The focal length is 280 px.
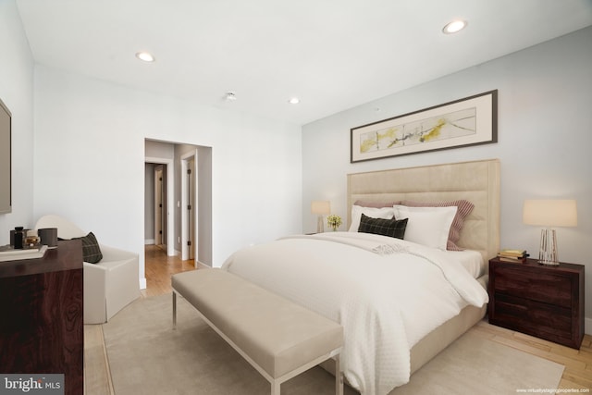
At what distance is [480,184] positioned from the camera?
286 centimetres

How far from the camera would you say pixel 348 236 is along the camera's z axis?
8.73ft

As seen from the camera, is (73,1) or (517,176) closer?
(73,1)

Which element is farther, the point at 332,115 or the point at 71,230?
the point at 332,115

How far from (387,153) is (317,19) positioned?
6.90 ft

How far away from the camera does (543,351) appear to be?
2.09 metres

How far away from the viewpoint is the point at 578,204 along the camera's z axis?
2.38m

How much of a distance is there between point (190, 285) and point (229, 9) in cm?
212

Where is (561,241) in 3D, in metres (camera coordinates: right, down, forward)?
(2.36, 0.39, 2.47)

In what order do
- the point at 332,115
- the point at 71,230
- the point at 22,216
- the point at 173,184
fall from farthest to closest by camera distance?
the point at 173,184 > the point at 332,115 > the point at 71,230 > the point at 22,216

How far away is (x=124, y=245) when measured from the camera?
3.50 m

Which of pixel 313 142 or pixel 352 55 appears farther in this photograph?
pixel 313 142

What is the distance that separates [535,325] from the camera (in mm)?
2285

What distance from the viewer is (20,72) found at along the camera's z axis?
232cm

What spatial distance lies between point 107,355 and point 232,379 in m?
1.01

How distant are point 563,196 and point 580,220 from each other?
231 millimetres

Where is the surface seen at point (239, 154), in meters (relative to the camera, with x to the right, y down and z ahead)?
(-0.93, -0.71, 4.52)

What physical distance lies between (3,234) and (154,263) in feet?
10.8

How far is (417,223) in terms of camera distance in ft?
9.36

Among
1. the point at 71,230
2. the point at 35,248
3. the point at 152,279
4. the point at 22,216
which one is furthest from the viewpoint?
the point at 152,279

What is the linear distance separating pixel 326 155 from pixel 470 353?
3407mm

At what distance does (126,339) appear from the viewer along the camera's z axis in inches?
87.7

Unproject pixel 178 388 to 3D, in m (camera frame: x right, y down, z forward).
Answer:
(-0.70, 1.14, 1.65)
